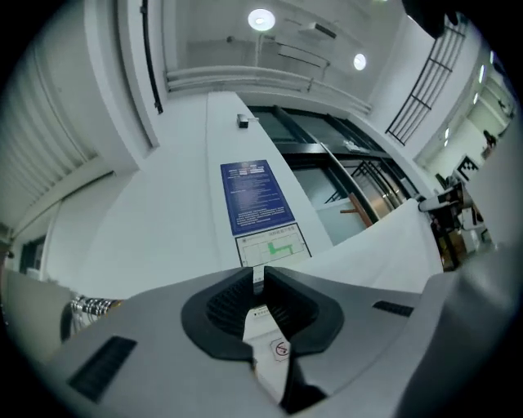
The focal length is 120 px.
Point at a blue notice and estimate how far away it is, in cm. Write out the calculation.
Pixel: (257, 203)
Edge pixels: (227, 200), (279, 189)
Size in the image = √((279 - 227)² + (200 - 189)²) = 53 px
True size ≈ 28.8 cm
Distance = focal length · true size / size in the image = 120 · 28.8 / 53 = 65.2 cm
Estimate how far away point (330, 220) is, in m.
1.065
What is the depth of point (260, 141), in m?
0.920
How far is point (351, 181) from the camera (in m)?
1.237
